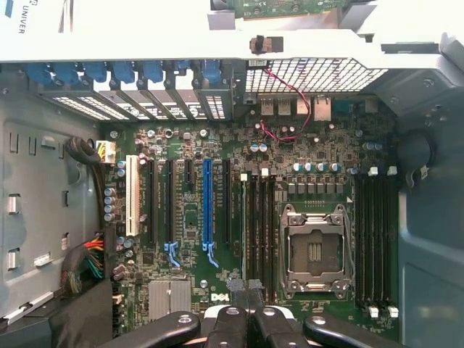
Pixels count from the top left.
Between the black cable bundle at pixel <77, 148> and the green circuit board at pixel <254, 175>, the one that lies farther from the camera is the green circuit board.
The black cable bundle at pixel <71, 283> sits 24 centimeters from the camera.
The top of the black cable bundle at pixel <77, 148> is 6 centimeters above the tabletop.
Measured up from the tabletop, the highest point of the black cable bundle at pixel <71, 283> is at 6 centimeters.
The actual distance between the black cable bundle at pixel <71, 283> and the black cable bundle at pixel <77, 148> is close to 12 centimeters.
